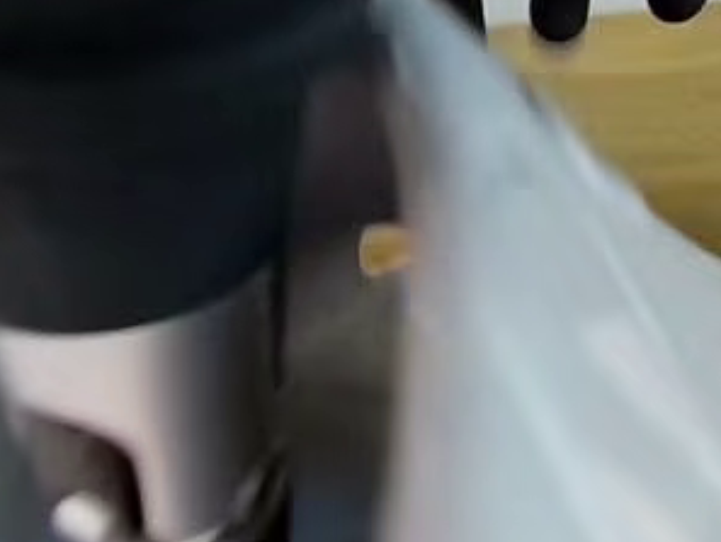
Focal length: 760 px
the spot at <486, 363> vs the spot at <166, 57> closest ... the spot at <166, 57>
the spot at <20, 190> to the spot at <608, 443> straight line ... 68mm
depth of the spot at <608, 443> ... 89mm
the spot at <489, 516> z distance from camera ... 72mm
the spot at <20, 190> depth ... 51mm
